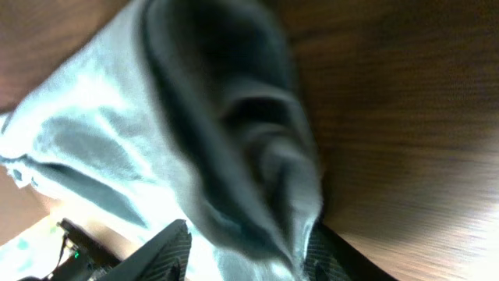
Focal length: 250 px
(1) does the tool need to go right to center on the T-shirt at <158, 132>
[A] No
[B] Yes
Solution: [A] No
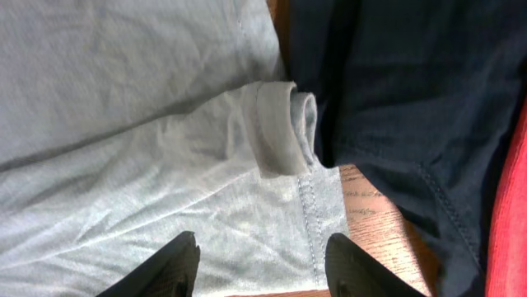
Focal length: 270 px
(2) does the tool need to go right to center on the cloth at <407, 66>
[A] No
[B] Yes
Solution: [B] Yes
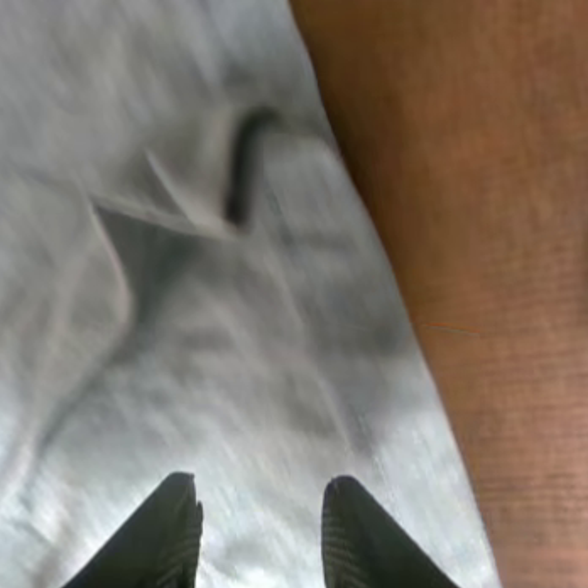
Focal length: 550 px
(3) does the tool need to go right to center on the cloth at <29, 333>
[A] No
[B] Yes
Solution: [A] No
